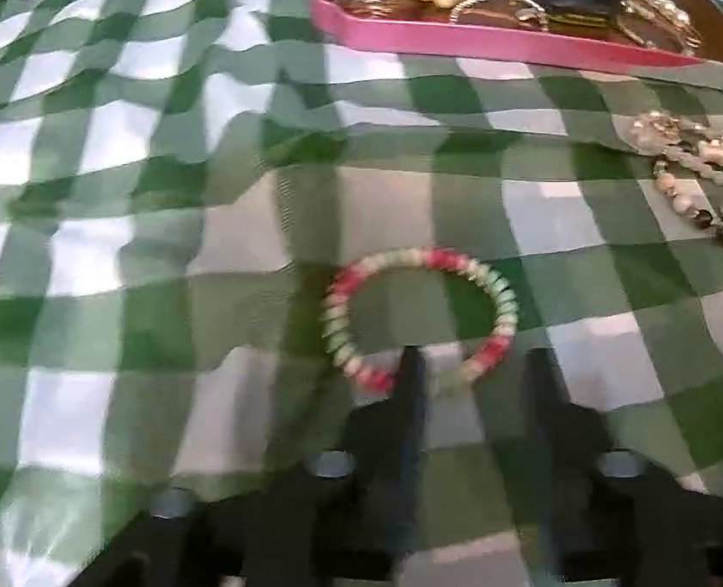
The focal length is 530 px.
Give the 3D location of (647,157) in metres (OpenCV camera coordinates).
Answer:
(0.118, -0.055, 0.192)

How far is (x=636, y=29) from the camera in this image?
9.70 inches

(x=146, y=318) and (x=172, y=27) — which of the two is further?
(x=172, y=27)

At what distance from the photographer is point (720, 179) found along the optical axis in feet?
0.60

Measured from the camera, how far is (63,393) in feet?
0.46

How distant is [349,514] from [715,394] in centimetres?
12.8

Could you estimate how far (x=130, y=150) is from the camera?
7.21 inches

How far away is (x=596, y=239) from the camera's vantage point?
0.560 feet

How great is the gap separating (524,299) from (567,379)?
29 millimetres

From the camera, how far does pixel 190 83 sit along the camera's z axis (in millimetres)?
202

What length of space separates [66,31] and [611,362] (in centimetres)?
29.5

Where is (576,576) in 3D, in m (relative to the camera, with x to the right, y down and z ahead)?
(0.030, 0.044, 0.068)

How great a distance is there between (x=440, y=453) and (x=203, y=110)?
0.15m

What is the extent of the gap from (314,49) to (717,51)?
0.777 feet

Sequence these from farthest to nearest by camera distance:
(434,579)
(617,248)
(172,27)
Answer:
1. (172,27)
2. (617,248)
3. (434,579)

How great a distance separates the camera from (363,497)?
8.1cm

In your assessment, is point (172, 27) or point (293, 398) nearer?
point (293, 398)

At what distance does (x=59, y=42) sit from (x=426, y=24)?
191 mm

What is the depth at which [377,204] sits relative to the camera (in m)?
0.17

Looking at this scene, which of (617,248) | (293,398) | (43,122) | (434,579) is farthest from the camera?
(43,122)

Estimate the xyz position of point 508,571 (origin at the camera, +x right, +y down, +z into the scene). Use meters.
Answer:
(0.033, 0.072, 0.118)

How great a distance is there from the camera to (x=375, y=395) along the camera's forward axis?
14.3cm

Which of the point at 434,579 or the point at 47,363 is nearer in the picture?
the point at 434,579
